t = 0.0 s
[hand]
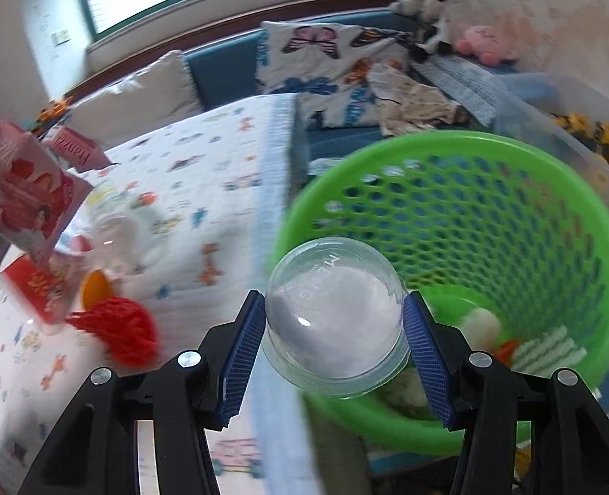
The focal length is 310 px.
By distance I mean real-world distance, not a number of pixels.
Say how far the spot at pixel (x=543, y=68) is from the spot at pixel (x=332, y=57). 29.4 inches.
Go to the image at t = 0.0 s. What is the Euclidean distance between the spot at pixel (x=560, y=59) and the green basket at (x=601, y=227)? 31.9 inches.
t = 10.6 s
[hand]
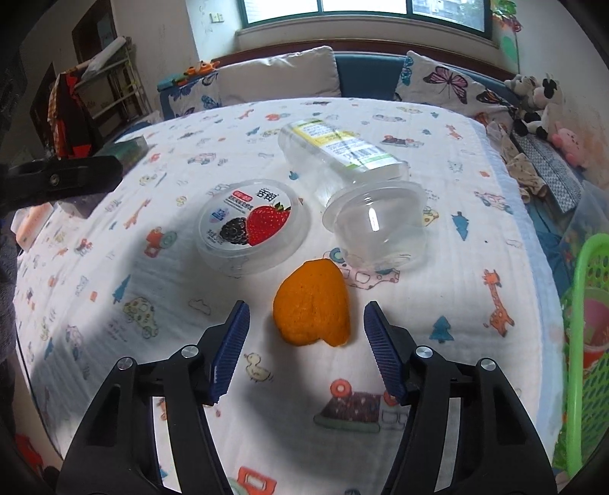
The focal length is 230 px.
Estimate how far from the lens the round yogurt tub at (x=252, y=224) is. 6.6 inches.
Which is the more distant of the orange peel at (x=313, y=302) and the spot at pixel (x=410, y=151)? The spot at pixel (x=410, y=151).
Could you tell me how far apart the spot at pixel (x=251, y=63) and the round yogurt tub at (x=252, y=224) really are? 44.7 inches.
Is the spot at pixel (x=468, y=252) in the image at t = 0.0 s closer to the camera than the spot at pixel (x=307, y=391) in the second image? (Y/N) N.
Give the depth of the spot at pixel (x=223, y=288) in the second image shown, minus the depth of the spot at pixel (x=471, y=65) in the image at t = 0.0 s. -24.5 inches.
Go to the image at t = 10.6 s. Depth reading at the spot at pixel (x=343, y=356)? 4.7 inches.
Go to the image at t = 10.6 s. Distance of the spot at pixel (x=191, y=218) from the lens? 8.3 inches.
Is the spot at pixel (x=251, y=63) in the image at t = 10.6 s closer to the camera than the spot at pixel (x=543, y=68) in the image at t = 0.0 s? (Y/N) N.
